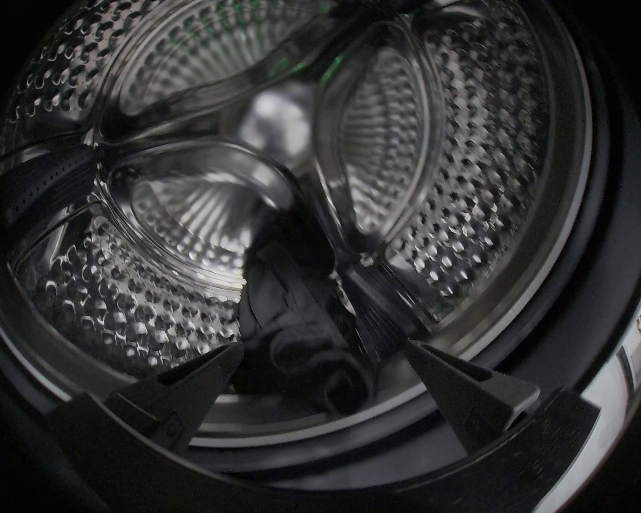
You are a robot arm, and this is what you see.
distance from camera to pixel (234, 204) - 21.0cm
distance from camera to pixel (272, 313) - 18.6cm
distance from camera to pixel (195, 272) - 24.1cm
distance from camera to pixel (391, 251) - 29.7cm
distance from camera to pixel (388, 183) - 25.8cm
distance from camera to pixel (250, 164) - 18.4cm
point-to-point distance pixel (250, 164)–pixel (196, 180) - 7.2cm
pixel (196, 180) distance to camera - 17.7cm
